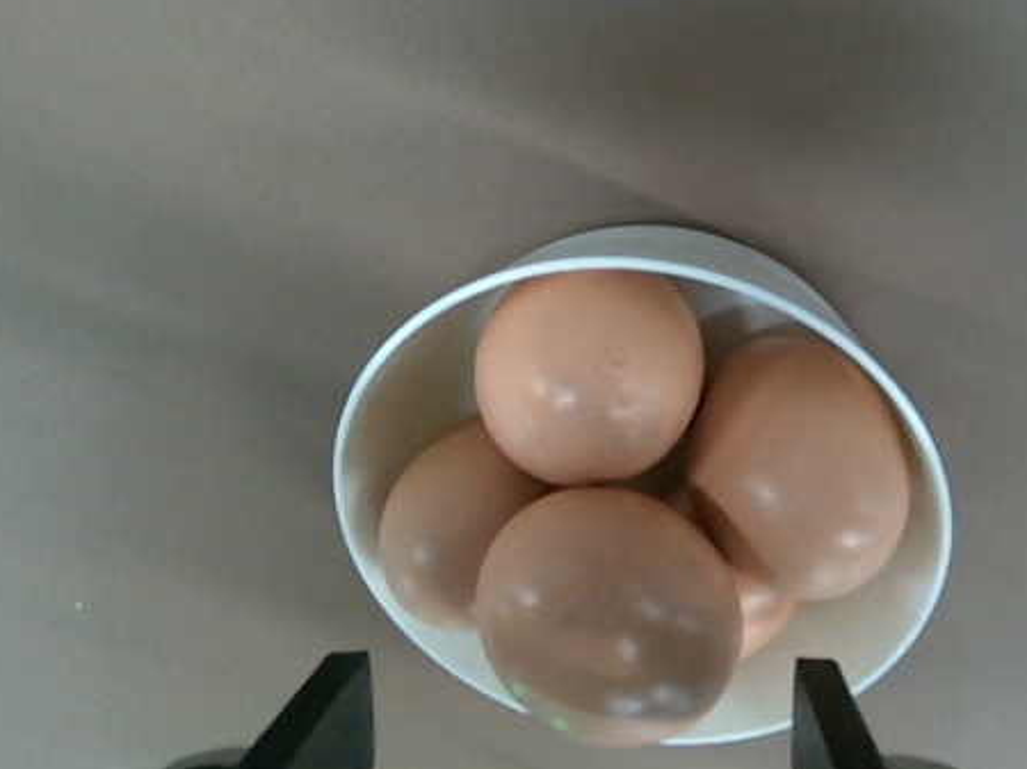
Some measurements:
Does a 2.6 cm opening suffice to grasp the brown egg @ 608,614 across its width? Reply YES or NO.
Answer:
NO
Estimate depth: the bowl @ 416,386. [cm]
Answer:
18.4 cm
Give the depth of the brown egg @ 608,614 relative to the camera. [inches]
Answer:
5.5 in
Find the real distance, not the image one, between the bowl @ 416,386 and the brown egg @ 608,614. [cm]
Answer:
7.0 cm
